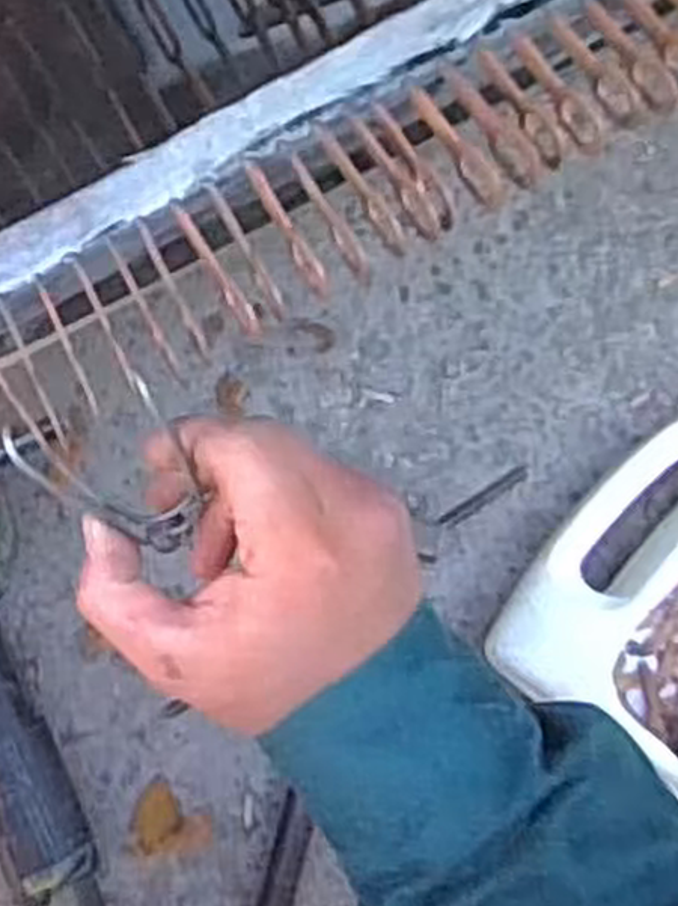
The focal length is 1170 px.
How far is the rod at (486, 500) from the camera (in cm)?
80.6
